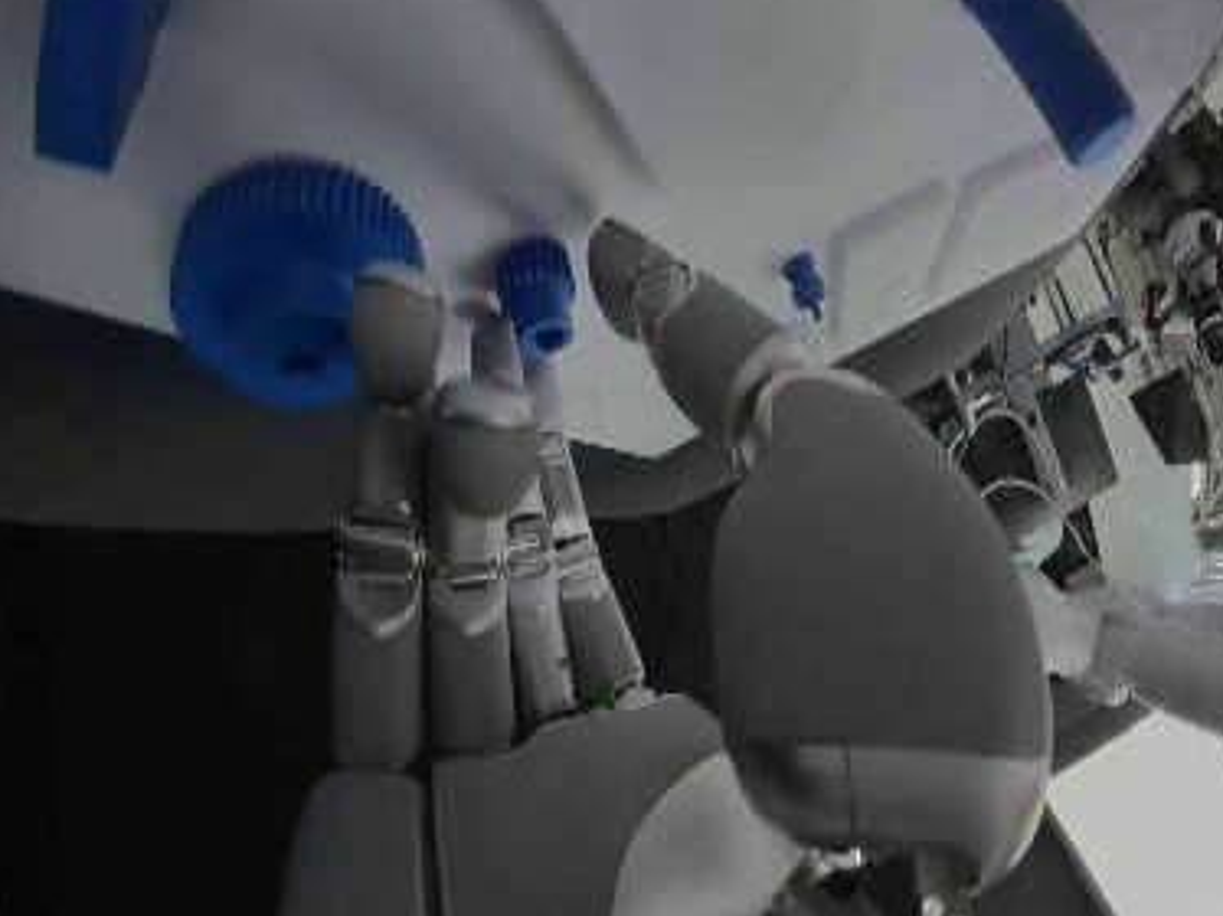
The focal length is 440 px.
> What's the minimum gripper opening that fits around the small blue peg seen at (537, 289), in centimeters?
2
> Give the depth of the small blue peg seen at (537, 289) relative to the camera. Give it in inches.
4
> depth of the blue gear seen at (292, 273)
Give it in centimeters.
7
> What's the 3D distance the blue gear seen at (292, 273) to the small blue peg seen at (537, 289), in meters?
0.06
